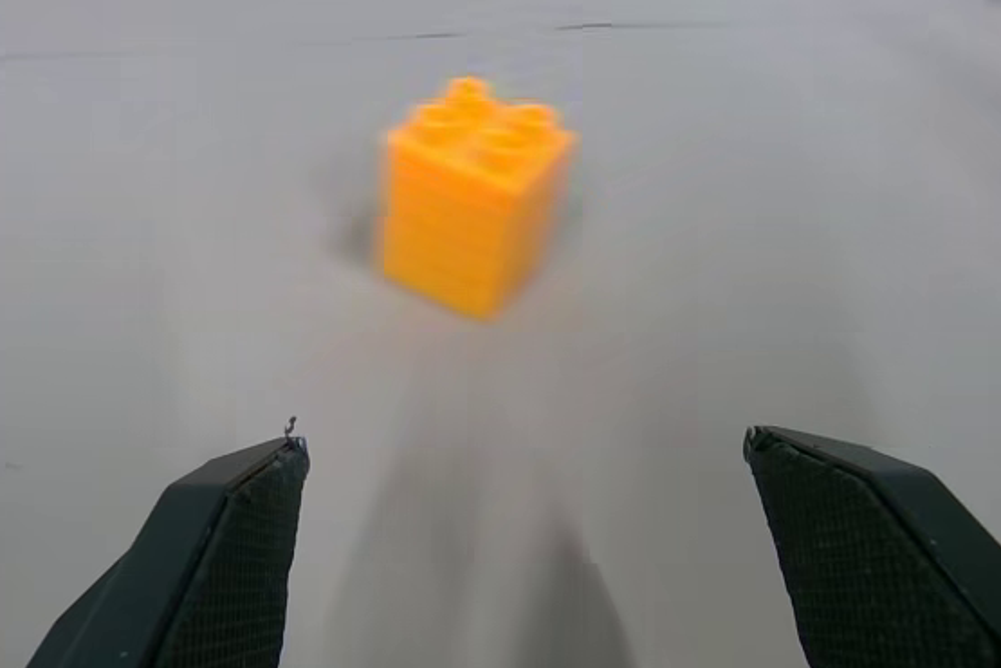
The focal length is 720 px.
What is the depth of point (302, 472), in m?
0.100
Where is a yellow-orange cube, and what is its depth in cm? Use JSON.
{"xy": [477, 165], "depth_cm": 15.8}
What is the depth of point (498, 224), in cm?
15.9
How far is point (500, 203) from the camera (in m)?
0.156
